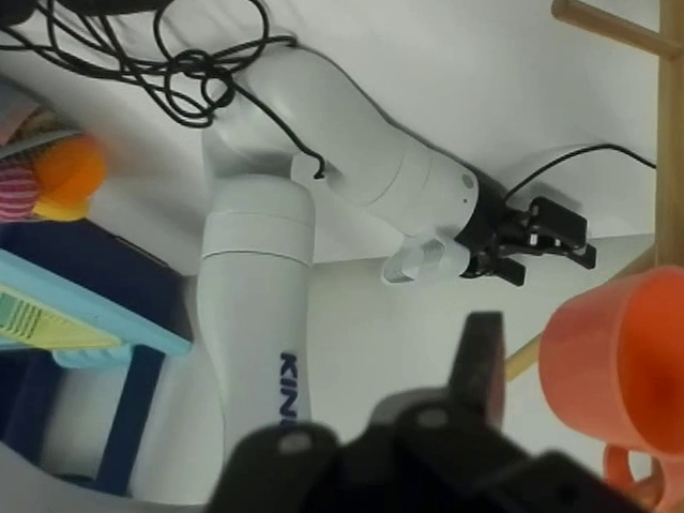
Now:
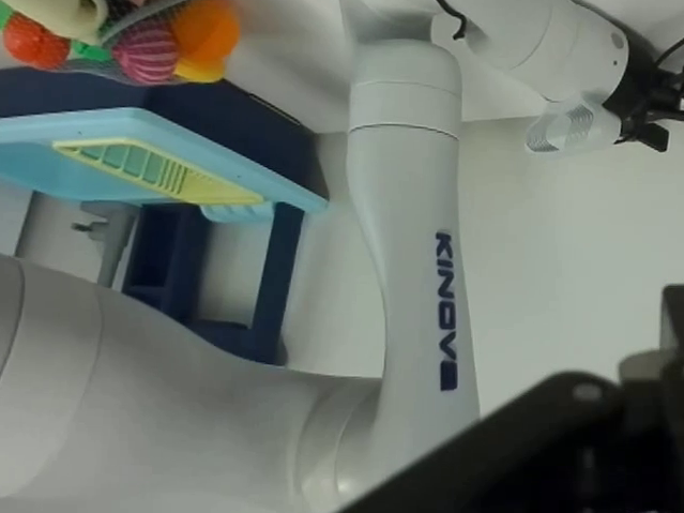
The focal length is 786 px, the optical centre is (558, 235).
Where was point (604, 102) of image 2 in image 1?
[456, 236]
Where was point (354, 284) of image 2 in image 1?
[214, 427]
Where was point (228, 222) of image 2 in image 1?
[82, 368]
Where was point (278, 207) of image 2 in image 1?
[137, 349]
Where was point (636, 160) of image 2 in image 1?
[496, 294]
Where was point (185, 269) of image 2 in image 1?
[28, 420]
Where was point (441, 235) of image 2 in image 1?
[286, 355]
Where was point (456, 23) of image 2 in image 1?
[315, 163]
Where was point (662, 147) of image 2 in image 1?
[518, 281]
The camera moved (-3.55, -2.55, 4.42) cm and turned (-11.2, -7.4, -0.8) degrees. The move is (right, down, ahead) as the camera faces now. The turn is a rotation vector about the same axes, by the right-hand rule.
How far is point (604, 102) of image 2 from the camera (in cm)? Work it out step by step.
In image 1: (456, 236)
Lens distortion: small
Corrected for the turn = (456, 236) rotated by (11.2, 7.4, 0.8) degrees = (559, 80)
Shift in x = 559 − 604 = -45 px
Pixels from centre = 559 − 558 = 1 px
Depth = (focal length × move right − pixels from centre × move ahead) ÷ shift = (786 × (-3.55) − 1 × 4.42) ÷ (-45) = (-2790.3 − 4.42) ÷ (-45) = -2794.72 ÷ (-45) = 62.1 cm
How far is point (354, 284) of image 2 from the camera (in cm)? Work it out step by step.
In image 1: (214, 427)
Lens distortion: small
Corrected for the turn = (214, 427) rotated by (11.2, 7.4, 0.8) degrees = (335, 261)
Shift in y = 261 − 284 = -23 px
Pixels from centre = 261 − 235 = 26 px
Depth = (focal length × move down − pixels from centre × move ahead) ÷ shift = (786 × (-2.55) − 26 × 4.42) ÷ (-23) = (-2004.3 − 114.92) ÷ (-23) = -2119.22 ÷ (-23) = 92.1 cm
